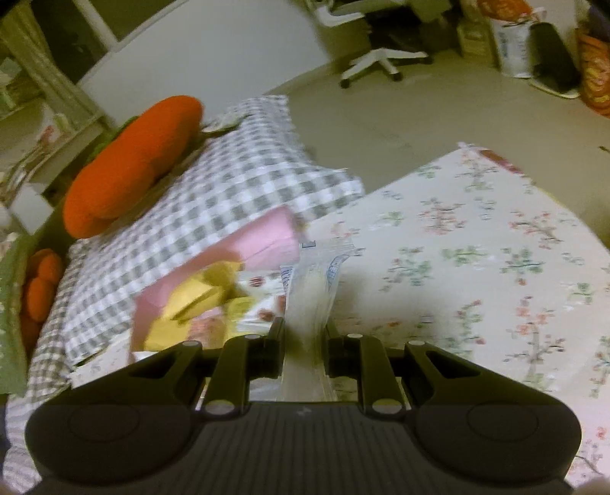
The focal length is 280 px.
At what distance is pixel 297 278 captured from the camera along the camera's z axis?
14.4 cm

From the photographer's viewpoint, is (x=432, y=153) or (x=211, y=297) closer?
(x=211, y=297)

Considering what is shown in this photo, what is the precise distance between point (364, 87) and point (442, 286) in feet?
5.21

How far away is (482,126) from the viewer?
0.83m

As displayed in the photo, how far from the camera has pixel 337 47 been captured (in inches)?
65.90

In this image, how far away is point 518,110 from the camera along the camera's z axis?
786 mm

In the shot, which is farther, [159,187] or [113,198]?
[159,187]

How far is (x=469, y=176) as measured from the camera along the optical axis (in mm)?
284

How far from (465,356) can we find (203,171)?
1.459 ft

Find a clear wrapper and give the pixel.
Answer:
(310, 293)

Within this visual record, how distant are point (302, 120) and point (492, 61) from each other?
1.17 metres

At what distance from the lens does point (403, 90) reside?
1.21 meters

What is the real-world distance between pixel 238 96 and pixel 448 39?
1565 millimetres

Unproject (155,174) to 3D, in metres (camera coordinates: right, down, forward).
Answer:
(-0.251, -0.143, 0.425)

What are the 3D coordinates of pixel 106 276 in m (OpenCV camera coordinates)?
(-0.324, 0.030, 0.390)

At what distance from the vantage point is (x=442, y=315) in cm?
21.2

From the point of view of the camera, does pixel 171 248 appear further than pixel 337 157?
No

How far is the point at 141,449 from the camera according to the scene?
0.124 ft
